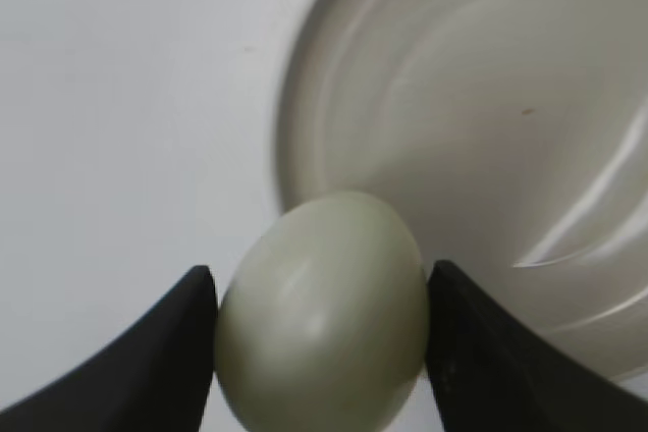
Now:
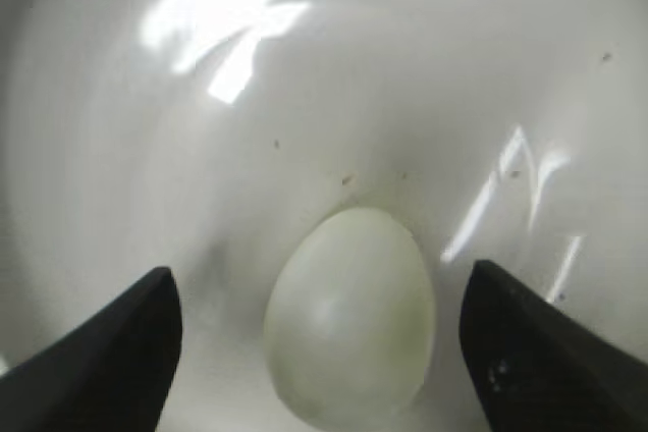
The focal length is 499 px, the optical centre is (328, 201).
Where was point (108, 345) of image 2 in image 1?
on the gripper
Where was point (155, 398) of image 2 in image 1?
on the gripper
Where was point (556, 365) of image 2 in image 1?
on the gripper
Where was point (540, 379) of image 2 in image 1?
on the gripper
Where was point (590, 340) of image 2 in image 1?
on the gripper
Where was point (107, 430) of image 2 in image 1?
on the gripper
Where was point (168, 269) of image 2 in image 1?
on the gripper
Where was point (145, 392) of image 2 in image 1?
on the gripper
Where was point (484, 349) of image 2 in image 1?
on the gripper
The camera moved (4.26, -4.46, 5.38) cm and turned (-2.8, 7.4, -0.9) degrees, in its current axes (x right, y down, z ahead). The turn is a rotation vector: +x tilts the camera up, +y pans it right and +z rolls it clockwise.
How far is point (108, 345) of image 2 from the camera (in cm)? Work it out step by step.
Match in image 1: it moves with the camera, so can't triangulate
Depth by eye ~ 8.3 cm
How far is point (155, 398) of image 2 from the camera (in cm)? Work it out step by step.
Match in image 1: it moves with the camera, so can't triangulate
Depth by eye ~ 10.4 cm
